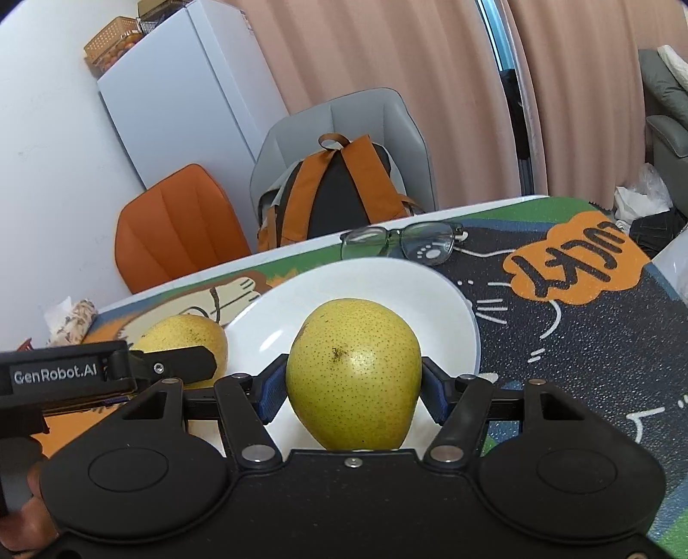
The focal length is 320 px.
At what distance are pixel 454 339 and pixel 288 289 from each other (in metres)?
0.15

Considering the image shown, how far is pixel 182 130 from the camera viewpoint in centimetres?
90.1

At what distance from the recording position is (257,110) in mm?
941

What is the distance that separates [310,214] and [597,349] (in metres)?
0.57

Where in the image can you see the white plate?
(379, 293)

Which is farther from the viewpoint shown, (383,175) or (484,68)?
(484,68)

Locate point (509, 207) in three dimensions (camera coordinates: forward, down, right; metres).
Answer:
(0.339, -0.089, 0.184)

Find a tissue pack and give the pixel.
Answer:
(71, 320)

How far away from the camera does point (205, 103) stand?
85.2 centimetres

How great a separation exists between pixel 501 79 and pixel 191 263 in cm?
155.0

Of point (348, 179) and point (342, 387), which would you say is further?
point (348, 179)

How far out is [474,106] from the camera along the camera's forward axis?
1178mm

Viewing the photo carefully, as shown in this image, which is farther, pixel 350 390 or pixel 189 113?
pixel 189 113

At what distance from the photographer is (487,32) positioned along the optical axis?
0.99 m

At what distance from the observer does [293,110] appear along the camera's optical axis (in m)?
1.28

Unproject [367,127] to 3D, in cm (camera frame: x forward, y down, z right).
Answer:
(67.0, -35.3, 3.3)

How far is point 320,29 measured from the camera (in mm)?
1039

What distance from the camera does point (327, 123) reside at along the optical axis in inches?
29.09

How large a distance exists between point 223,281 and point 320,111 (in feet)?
1.80
